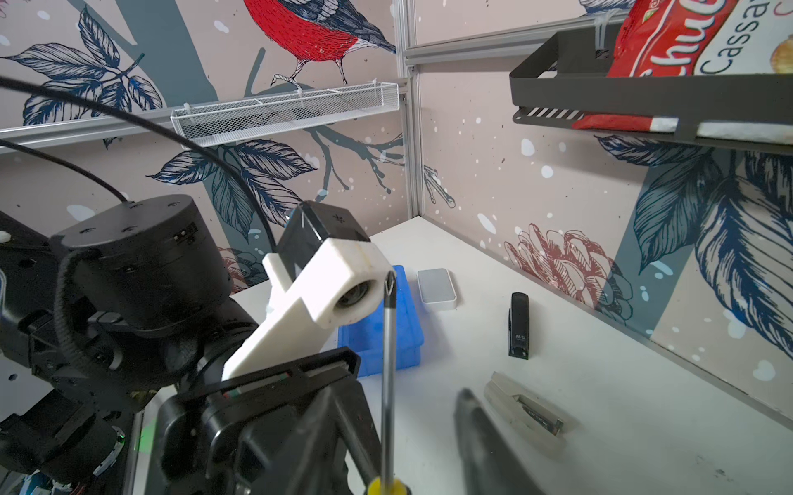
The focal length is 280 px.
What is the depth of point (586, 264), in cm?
53.5
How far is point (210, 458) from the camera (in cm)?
10.3
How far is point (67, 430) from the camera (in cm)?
32.2
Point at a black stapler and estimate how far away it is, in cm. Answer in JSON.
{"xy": [519, 325], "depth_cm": 45.6}
